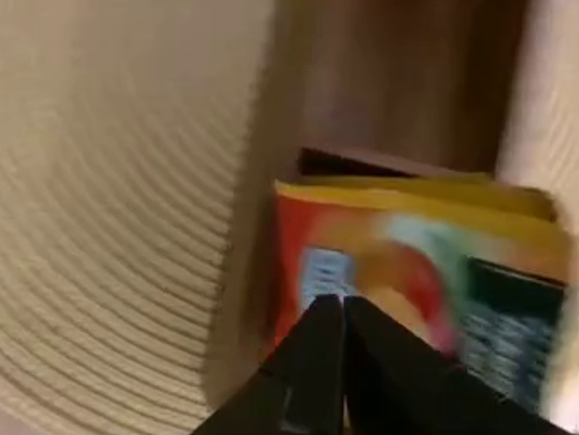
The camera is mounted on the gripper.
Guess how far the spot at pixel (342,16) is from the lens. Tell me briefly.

The camera is 200 mm from the spot at pixel (342,16).

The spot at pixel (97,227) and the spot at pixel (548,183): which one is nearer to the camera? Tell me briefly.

The spot at pixel (97,227) is nearer the lens.

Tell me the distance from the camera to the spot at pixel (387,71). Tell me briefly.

It's about 205 mm away.

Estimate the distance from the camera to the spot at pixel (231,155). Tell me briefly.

195 mm from the camera.

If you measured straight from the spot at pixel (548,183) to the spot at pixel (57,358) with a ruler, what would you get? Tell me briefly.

roughly 197 mm

